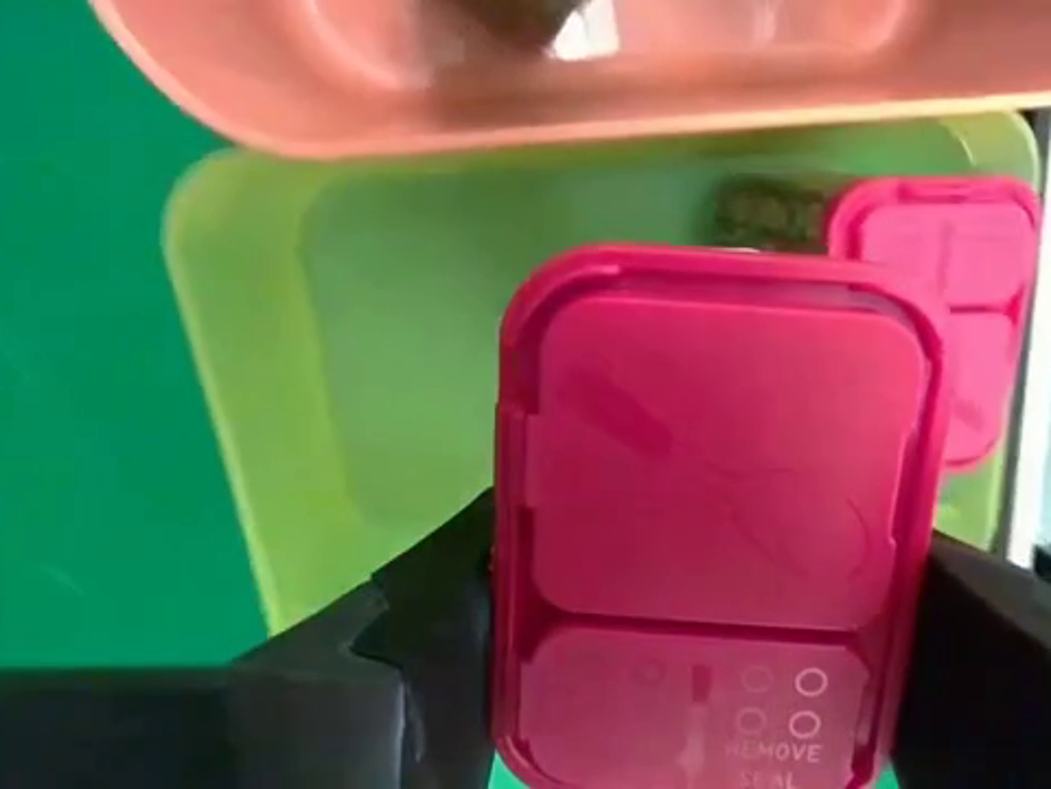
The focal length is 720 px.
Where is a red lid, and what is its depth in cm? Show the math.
Position in the image: (723, 402)
Opposite edges: (500, 516), (930, 524)
Size in pixels = sqrt((930 - 500)^2 + (524 - 516)^2) = 430 px
Real size: about 4.5 cm
Depth = focal length * real size / size in pixels = 720 * 4.5 / 430 = 7.5 cm
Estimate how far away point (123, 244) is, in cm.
19.1
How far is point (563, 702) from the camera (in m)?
0.078
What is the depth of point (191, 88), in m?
0.113
